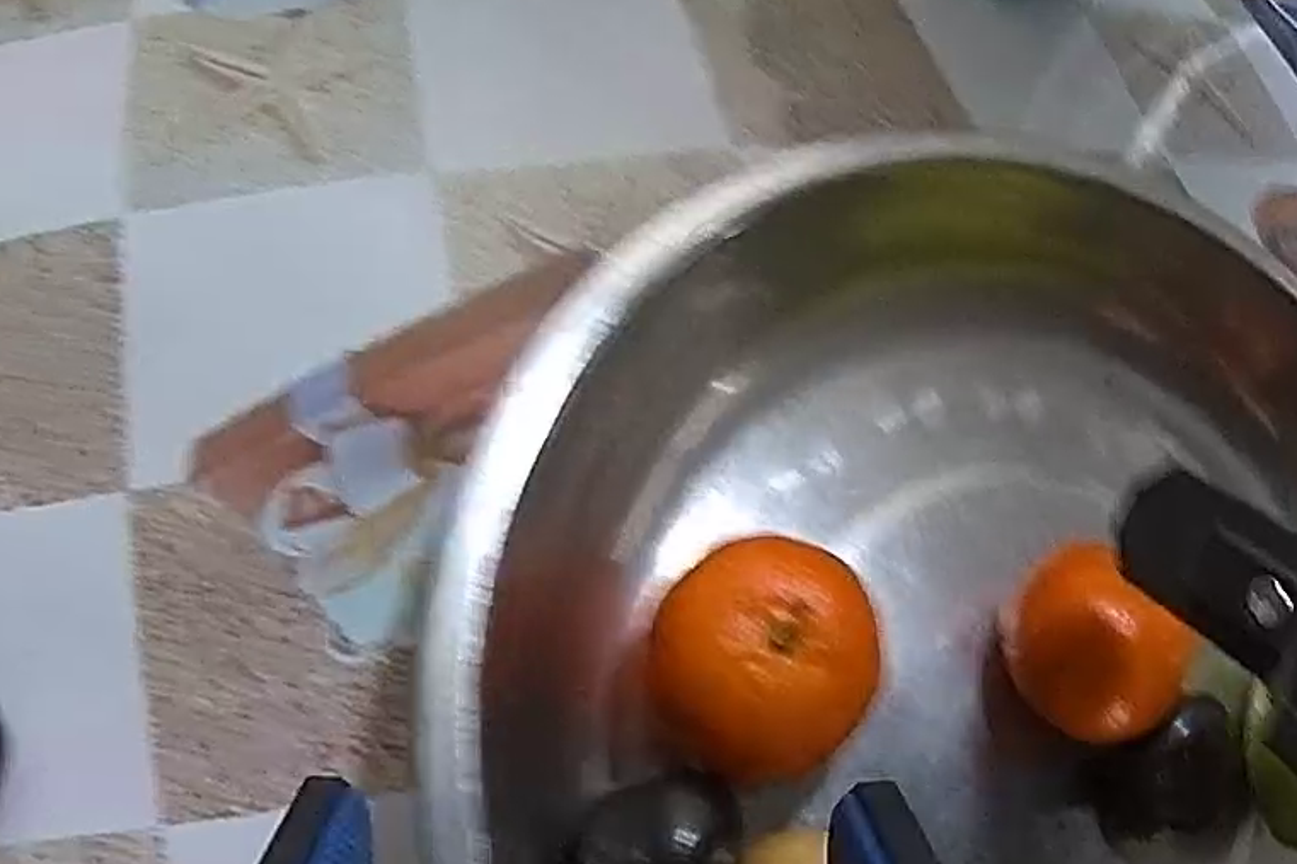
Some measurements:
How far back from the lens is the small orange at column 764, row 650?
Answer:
15.3 centimeters
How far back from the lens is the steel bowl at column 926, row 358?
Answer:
21.0 centimeters
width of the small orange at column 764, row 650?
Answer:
3.8 centimeters
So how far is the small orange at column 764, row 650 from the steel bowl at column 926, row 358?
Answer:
8.9 centimeters
